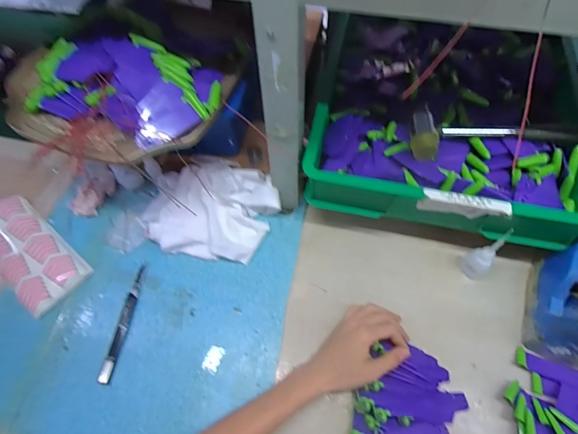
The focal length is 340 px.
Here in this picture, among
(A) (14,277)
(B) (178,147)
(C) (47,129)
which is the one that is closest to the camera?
(B) (178,147)

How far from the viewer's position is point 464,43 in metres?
0.553

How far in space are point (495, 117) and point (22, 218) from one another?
2.407ft

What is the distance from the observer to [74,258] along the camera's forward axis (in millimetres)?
523

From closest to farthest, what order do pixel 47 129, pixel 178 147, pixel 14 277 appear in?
pixel 178 147 → pixel 47 129 → pixel 14 277

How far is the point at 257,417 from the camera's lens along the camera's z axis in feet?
1.273

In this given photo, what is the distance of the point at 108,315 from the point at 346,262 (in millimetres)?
355

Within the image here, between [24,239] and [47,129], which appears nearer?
[47,129]

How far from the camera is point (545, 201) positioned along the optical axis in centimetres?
43.1

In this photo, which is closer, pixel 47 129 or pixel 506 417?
pixel 506 417

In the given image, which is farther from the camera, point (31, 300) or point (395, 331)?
point (31, 300)

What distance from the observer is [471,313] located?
476mm

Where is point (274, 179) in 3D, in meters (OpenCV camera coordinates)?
(-0.022, -0.055, 0.515)

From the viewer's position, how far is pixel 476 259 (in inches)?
18.86

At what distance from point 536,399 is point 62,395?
0.592 meters

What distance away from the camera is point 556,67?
1.748ft

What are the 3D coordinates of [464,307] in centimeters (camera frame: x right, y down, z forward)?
(24.9, 12.8, 48.1)

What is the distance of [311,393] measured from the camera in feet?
1.312

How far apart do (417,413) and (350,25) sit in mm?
613

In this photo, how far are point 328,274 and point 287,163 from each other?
0.176m

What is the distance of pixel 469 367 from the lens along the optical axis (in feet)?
1.448

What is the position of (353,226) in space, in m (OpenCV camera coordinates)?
(0.106, 0.016, 0.558)

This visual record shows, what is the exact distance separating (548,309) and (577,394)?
0.105 metres
